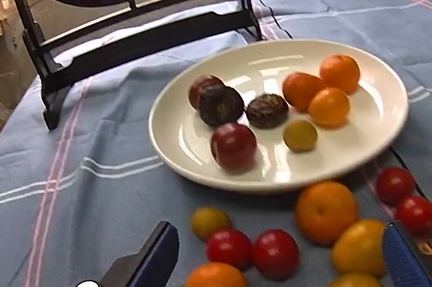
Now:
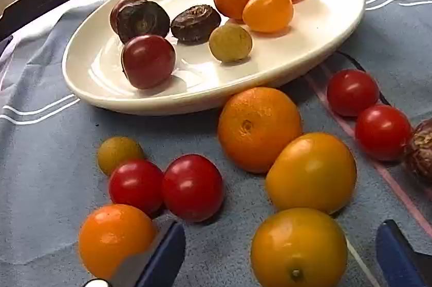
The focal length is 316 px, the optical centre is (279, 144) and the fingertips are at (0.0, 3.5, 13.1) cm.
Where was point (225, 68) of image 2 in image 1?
[294, 156]
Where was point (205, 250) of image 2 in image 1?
out of view
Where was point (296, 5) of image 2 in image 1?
[351, 98]
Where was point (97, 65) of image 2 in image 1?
[181, 139]
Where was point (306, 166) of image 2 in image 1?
[362, 243]
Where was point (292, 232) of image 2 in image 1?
out of view
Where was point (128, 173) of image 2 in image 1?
[223, 240]
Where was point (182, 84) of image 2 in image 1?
[261, 167]
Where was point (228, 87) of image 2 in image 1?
[306, 181]
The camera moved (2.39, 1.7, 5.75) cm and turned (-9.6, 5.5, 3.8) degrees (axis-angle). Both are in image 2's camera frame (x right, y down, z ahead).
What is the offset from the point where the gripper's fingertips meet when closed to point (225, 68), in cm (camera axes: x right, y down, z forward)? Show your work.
In image 1: (294, 156)
Lens distortion: small
Without the rotation = (294, 156) rotated by (9.6, -5.5, -3.8) degrees = (263, 103)
Disparity in x = 263 - 225 = 38 px
Pixels from centre = 263 - 279 = -16 px
Depth = (focal length * move right - pixels from centre * move ahead) / disparity = (316 * 2.39 - (-16) * 5.75) / 38 = (755.24 - (-92)) / 38 = 847.24 / 38 = 22.3 cm
Right of the camera: about -3.9 cm
Down from the camera: about -5.5 cm
From the fingertips = (right, down, depth) - fingertips = (-3.9, -5.5, 22.3) - (0.0, 3.5, 13.1) = (-3.9, -9.0, 9.2) cm
If I closed now, would that point be between the fingertips? no
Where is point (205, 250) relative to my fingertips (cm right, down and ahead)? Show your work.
In image 1: out of view, so can't triangulate
Estimated depth: about 14.1 cm
Right of the camera: about -3.5 cm
Down from the camera: about 5.0 cm
From the fingertips = (right, down, depth) - fingertips = (-3.5, 5.0, 14.1) - (0.0, 3.5, 13.1) = (-3.5, 1.5, 1.0) cm
If I closed now, would that point be between the fingertips? maybe
